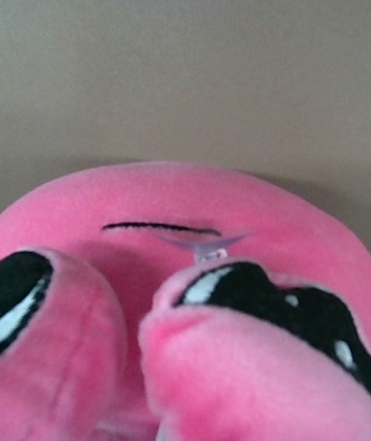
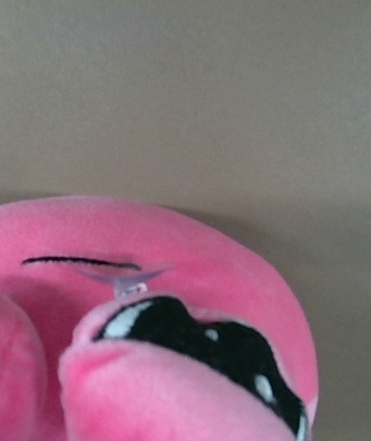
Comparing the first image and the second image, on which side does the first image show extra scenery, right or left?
left
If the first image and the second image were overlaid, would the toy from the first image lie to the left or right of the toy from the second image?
right
